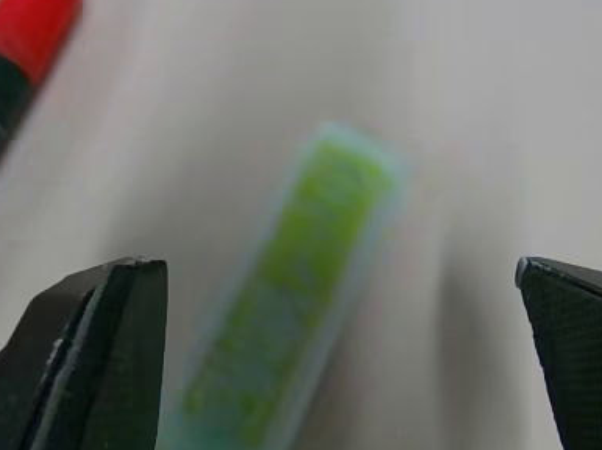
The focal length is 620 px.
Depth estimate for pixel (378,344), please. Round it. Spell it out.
Twelve centimetres.
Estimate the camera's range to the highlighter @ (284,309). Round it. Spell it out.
Twelve centimetres.
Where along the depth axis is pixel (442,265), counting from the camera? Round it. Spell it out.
Thirteen centimetres.
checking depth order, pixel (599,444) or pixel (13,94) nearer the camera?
Pixel (599,444).
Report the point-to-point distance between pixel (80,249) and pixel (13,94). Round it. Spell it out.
Four centimetres.
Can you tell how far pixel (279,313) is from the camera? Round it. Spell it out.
Twelve centimetres.
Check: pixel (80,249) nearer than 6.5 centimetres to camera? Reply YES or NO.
NO.
